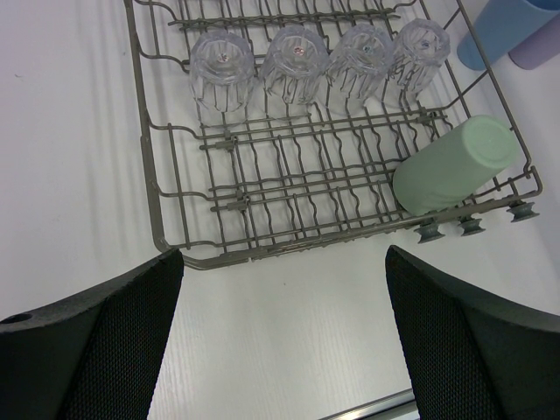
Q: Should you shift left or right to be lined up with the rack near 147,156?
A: left
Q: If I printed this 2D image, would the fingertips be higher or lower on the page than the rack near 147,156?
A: lower
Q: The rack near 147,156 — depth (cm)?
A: 33.4cm
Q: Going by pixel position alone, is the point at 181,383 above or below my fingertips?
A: below
